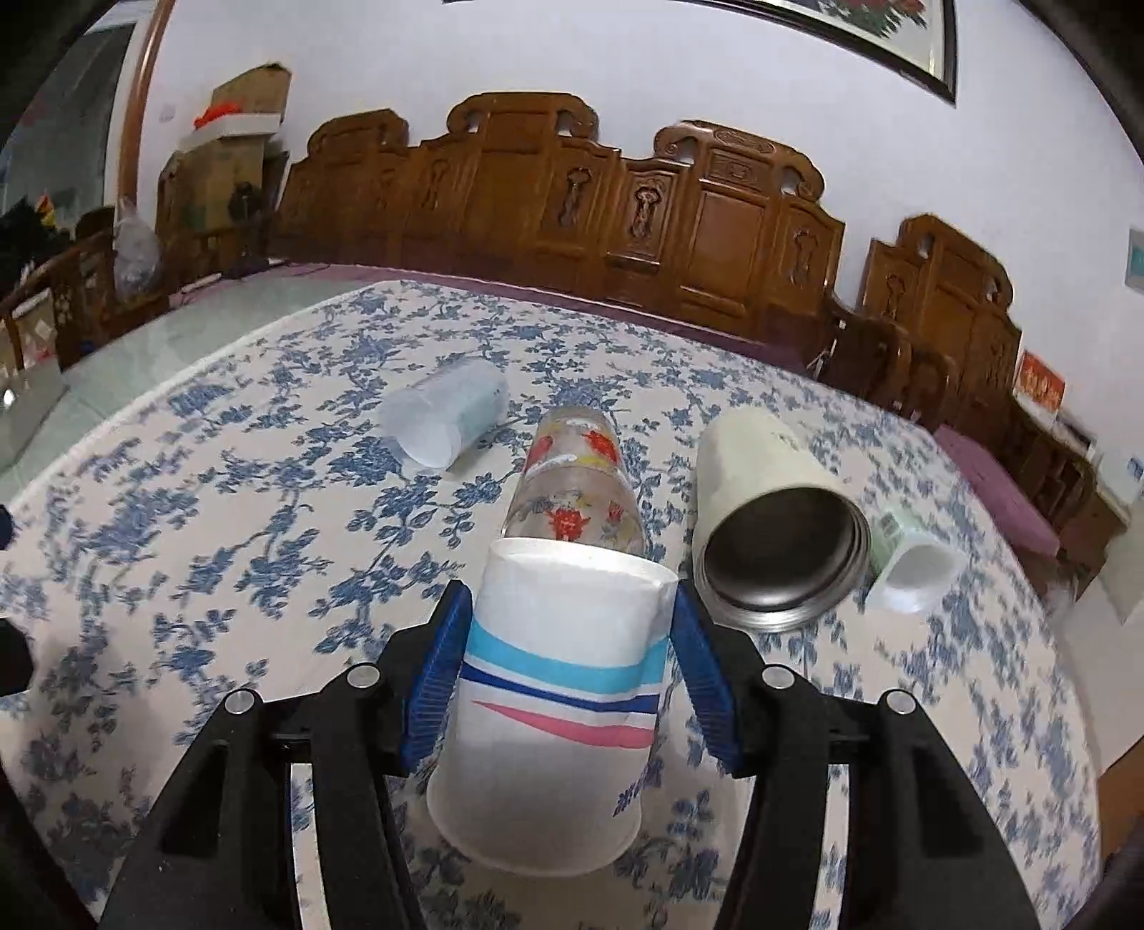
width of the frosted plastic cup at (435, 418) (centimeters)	5.2
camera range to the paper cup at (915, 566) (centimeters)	21.6
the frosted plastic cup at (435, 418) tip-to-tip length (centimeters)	8.4
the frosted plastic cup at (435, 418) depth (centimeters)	26.3
